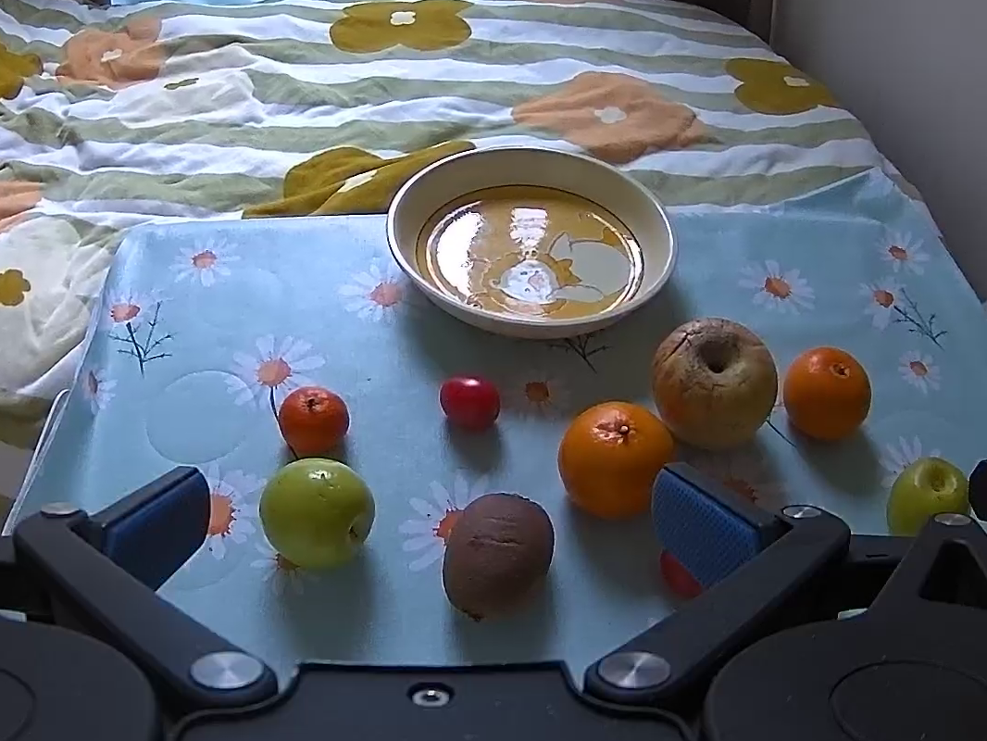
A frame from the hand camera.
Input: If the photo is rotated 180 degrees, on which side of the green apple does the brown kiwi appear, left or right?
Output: Left.
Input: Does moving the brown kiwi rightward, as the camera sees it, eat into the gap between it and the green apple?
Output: No.
